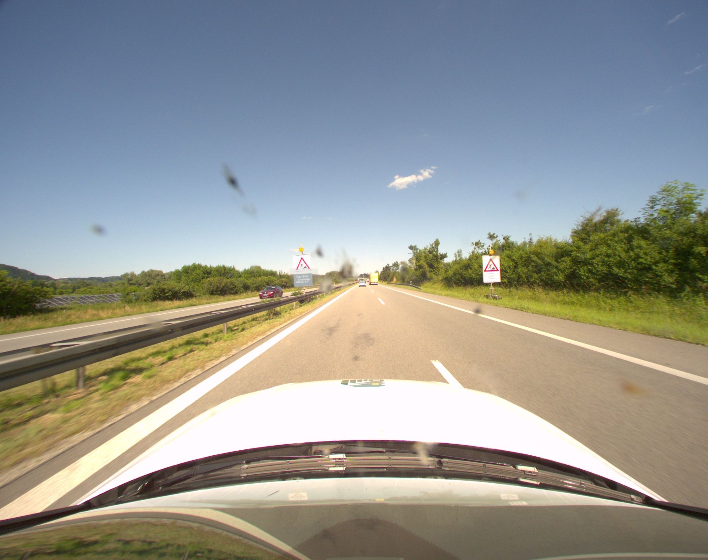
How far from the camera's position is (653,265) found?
1067 cm

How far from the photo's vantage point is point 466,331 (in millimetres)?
7570

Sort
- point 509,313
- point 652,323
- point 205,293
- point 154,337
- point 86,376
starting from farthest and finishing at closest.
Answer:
point 205,293, point 509,313, point 652,323, point 154,337, point 86,376

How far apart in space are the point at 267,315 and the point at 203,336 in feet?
13.3

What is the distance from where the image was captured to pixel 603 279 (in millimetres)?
13251

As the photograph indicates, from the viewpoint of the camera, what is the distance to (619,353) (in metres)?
5.17

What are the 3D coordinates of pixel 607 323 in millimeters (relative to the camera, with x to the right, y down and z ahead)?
(8017, 1420, 8556)

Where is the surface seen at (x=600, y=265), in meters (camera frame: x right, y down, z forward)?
(12.08, -0.62, 13.24)

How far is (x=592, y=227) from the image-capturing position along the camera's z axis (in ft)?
62.3

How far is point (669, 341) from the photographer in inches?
241

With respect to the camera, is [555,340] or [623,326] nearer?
[555,340]

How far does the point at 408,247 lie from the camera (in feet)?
250

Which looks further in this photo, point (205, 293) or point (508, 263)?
point (205, 293)

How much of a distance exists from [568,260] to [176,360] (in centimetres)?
1939

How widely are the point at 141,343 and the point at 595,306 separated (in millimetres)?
16682

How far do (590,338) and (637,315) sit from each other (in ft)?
19.9

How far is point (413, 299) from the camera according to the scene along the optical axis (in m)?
20.2

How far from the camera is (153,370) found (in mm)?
4395

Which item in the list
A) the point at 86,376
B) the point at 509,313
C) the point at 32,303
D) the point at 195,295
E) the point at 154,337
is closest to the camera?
the point at 86,376

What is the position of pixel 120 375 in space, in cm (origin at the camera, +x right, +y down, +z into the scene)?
(-374, 150, 415)

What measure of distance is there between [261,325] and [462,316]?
25.0 ft

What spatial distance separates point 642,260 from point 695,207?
10.5 ft

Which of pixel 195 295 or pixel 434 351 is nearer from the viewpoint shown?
pixel 434 351
